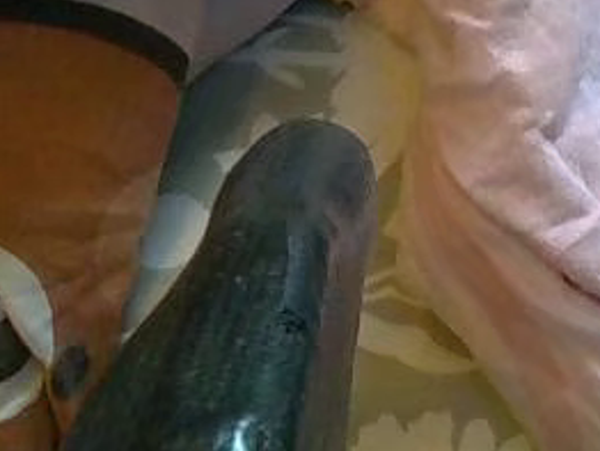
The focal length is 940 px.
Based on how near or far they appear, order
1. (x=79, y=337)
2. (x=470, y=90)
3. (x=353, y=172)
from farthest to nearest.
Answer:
(x=79, y=337)
(x=470, y=90)
(x=353, y=172)

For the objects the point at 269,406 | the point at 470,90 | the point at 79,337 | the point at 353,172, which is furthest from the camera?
the point at 79,337

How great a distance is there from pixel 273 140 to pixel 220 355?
0.042m

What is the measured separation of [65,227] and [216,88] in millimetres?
68

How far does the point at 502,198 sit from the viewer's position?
219 mm

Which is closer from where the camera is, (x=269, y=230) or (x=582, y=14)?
(x=269, y=230)

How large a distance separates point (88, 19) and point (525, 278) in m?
0.132

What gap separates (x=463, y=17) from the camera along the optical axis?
0.713 ft

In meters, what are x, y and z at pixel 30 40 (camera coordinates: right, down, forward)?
(-0.068, -0.048, 0.247)

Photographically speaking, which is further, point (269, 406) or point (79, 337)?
point (79, 337)

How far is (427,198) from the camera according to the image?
0.784ft

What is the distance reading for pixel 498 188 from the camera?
220 mm

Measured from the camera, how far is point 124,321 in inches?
11.24

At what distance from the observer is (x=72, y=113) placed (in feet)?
0.842

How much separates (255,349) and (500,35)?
168 mm

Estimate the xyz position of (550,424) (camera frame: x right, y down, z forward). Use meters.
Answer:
(0.064, 0.051, 0.235)

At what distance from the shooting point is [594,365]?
0.223 meters

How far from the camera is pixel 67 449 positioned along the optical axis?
0.066 metres

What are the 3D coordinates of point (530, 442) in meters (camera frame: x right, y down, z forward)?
(0.063, 0.060, 0.254)

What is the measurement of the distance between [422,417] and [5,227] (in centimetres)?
12.4

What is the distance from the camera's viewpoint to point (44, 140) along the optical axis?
25.5cm

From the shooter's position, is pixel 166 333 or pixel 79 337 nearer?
pixel 166 333
